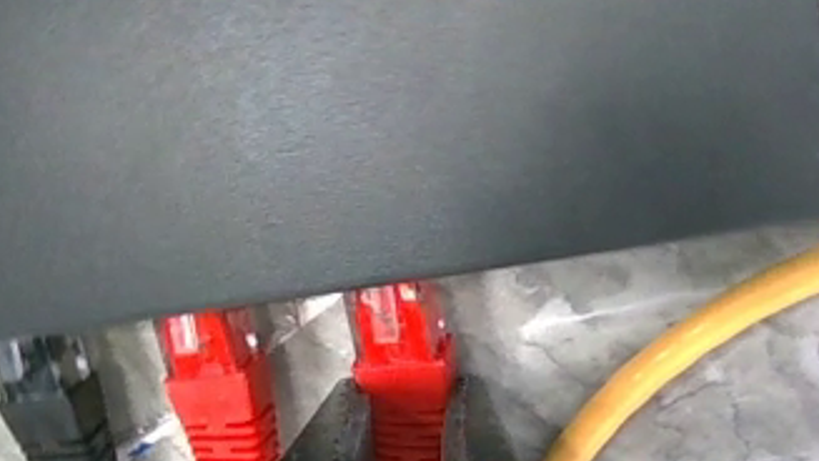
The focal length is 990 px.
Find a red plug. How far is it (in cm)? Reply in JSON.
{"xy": [221, 384], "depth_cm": 14.0}
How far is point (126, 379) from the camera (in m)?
0.162
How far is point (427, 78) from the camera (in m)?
0.111
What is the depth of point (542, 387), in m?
0.149
